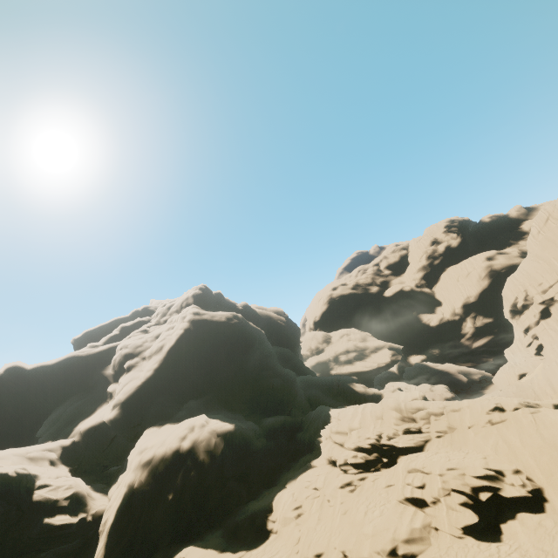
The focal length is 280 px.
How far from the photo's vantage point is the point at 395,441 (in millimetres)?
19391

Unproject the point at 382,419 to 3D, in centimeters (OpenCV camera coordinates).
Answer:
(831, 1132, 2244)

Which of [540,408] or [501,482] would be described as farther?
[540,408]

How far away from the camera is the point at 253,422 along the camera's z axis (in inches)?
1249

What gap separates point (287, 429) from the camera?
3117 cm

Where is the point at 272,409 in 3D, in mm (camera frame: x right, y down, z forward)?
(-803, 16001, 34250)

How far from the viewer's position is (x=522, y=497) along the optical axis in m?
12.4

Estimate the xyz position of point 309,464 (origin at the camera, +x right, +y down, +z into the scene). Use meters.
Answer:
(2.46, 15.18, 22.86)

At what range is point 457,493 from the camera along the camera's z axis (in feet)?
44.9

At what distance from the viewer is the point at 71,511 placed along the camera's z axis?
19.4 meters

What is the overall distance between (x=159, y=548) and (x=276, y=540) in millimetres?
8096

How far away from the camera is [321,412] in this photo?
3136cm

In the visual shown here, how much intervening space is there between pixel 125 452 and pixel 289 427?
16.8 meters

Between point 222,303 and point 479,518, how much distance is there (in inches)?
2180

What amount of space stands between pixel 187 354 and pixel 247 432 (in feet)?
50.3

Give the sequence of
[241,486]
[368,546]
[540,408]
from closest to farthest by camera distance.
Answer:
[368,546], [540,408], [241,486]

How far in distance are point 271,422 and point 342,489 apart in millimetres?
13906

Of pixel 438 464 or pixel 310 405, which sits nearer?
pixel 438 464

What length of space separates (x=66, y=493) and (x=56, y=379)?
2622 cm

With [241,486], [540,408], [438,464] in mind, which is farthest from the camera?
[241,486]

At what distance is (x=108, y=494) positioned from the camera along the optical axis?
910 inches

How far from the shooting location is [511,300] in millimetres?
64188

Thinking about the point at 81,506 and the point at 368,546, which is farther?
the point at 81,506
